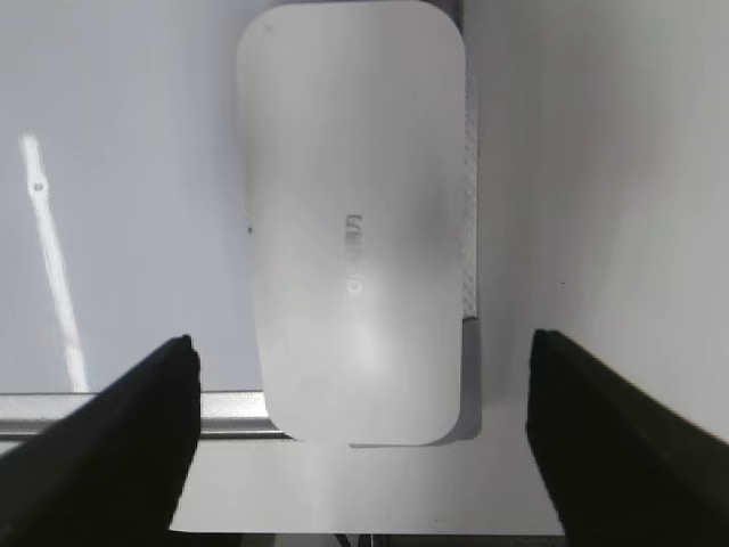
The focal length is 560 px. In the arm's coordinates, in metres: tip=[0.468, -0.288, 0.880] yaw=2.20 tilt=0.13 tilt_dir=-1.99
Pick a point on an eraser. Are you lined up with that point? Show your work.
Eraser: pixel (354, 217)
Where the gripper would land: (369, 288)
Gap right in the picture ≈ -0.004 m
Gap up in the picture ≈ 0.022 m
Picture right, in the arm's axes = (cos(yaw), sin(yaw)) = (cos(2.20), sin(2.20)) = (-0.589, 0.808)
Picture up, in the arm's axes = (-sin(yaw), cos(yaw)) = (-0.808, -0.589)
Move = gap right · picture right + gap up · picture up = -0.004 · (-0.589, 0.808) + 0.022 · (-0.808, -0.589) = (-0.015, -0.016) m
Goal = tip + move = (0.468, -0.288) + (-0.015, -0.016) = (0.453, -0.304) m
Distance to move = √((-0.015)² + (-0.016)²) = 0.022 m
Lined up (within 0.02 m)? 0.022 ≥ 0.02, so no
